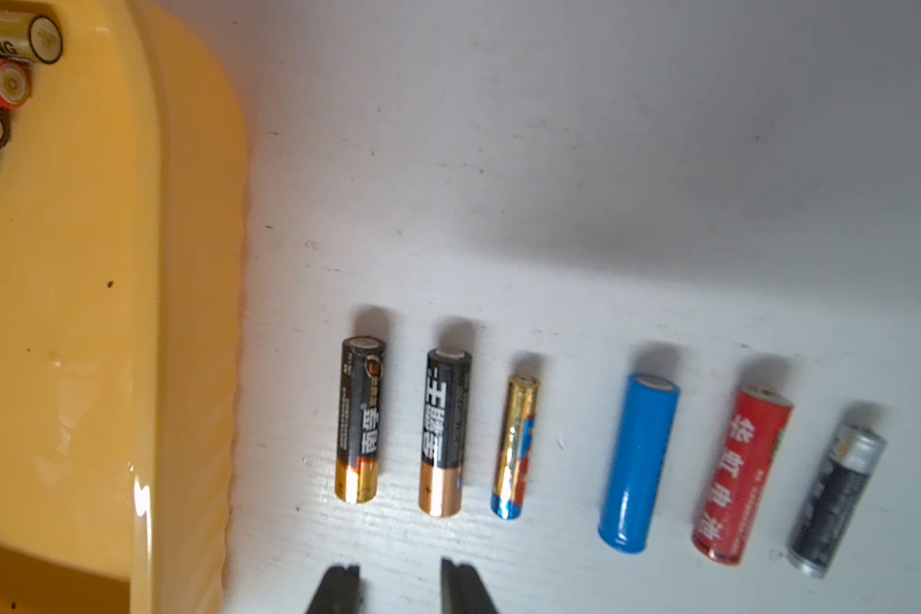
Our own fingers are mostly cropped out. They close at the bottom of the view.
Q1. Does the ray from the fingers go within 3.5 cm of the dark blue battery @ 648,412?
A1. no

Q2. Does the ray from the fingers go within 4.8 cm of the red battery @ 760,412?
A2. no

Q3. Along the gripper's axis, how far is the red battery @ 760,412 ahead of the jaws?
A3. 4.9 cm

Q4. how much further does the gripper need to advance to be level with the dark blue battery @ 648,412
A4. 5.4 cm

